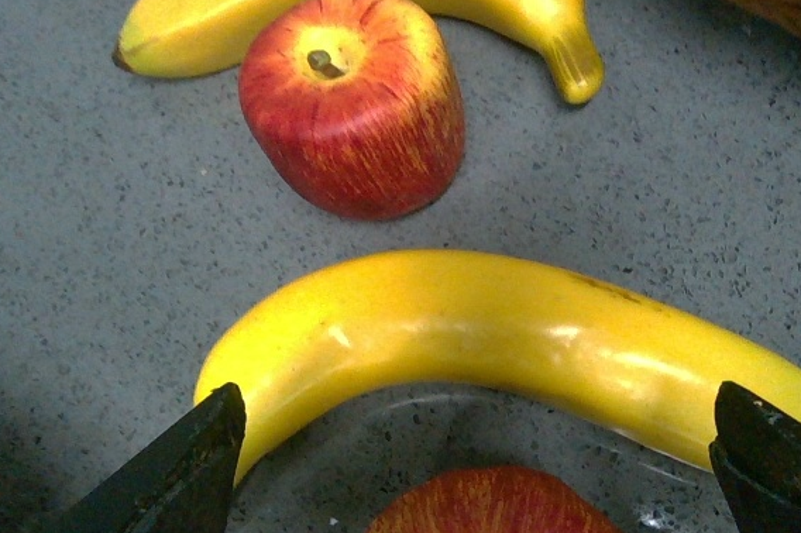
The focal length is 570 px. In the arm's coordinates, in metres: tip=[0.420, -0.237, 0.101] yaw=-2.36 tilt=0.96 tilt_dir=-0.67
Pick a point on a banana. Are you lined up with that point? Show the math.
Banana: pixel (554, 336)
Going straight down, the gripper lands at: (484, 450)
Gap right in the image ≈ 0.020 m
Gap up in the image ≈ 0.025 m
Image right, in the arm's axes = (cos(yaw), sin(yaw)) = (cos(-2.36), sin(-2.36)) = (-0.710, -0.704)
Image up, in the arm's axes = (-sin(yaw), cos(yaw)) = (0.704, -0.710)
Move = gap right × image right + gap up × image up = 0.020 × (-0.710, -0.704) + 0.025 × (0.704, -0.710) = (0.003, -0.032) m
Goal = tip + move = (0.420, -0.237) + (0.003, -0.032) = (0.423, -0.269) m
Distance to move = √(0.003² + (-0.032)²) = 0.032 m
Lined up (within 0.02 m)? 0.032 ≥ 0.02, so no
